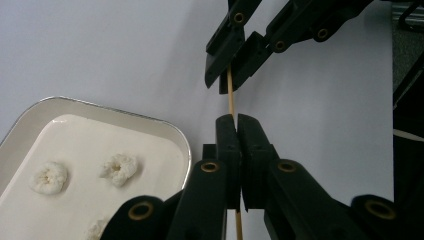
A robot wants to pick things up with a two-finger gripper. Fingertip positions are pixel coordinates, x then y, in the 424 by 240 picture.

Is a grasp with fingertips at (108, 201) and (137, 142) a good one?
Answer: Yes

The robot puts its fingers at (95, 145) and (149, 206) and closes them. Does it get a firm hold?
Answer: Yes

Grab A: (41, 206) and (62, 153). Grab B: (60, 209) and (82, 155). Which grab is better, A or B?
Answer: A

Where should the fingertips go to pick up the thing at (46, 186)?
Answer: [[40, 211], [68, 150]]

